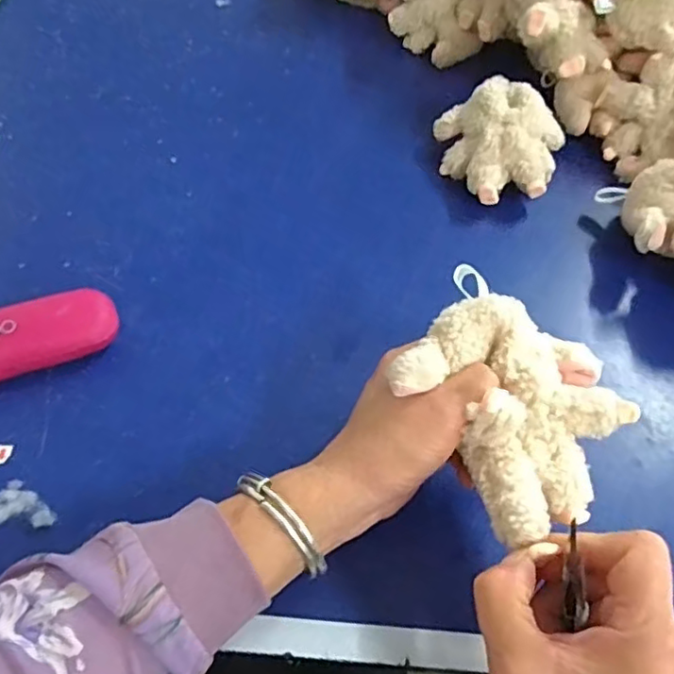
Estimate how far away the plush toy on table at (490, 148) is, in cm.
55.2
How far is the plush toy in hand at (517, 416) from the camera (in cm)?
32.1
